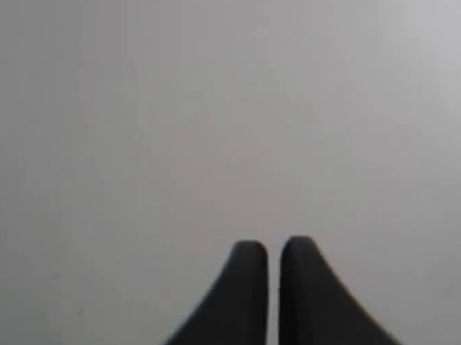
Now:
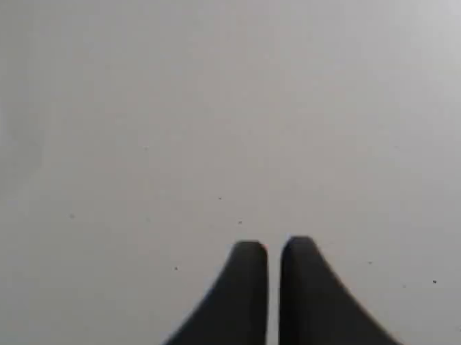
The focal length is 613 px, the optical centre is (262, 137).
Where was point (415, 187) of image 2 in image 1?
hidden
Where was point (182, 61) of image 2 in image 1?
[17, 82]
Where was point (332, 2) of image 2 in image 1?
[233, 17]
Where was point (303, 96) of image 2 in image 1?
[181, 144]
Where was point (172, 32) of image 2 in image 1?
[7, 40]
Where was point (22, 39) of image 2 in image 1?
out of view
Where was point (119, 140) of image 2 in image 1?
out of view
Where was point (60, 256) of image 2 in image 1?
out of view
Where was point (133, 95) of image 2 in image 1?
out of view
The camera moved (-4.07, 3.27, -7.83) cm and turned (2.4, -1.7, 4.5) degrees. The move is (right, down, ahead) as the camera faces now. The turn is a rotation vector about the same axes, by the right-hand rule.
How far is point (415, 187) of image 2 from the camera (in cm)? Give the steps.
Same point in image 1: hidden, so can't triangulate
Depth by eye ≈ 28.2 cm
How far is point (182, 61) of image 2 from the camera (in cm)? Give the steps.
Same point in image 1: (17, 82)
Lens distortion: small
Corrected for the turn = (17, 82) rotated by (-2.4, 1.7, -4.5) degrees = (36, 127)
Shift in x = 36 - 182 = -146 px
Pixels from centre = 36 - 262 = -226 px
Depth = (focal length · move right - pixels from centre · move ahead) / shift = (613 · (-4.07) - (-226) · (-7.83)) / (-146) = (-2494.91 - 1769.58) / (-146) = -4264.49 / (-146) = 29.2 cm
